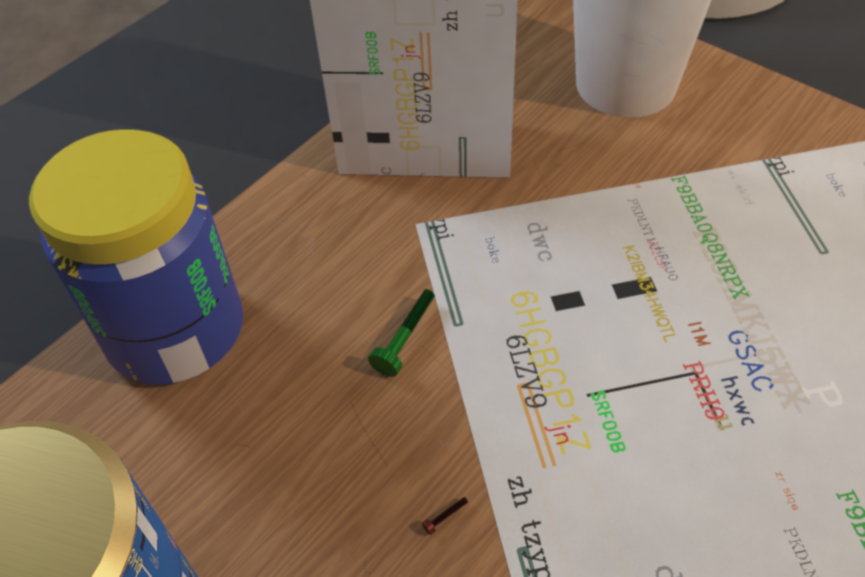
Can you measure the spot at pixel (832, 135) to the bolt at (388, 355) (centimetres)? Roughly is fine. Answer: 26
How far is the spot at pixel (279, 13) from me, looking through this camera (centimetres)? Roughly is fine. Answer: 55
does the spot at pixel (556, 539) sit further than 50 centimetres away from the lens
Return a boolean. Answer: false
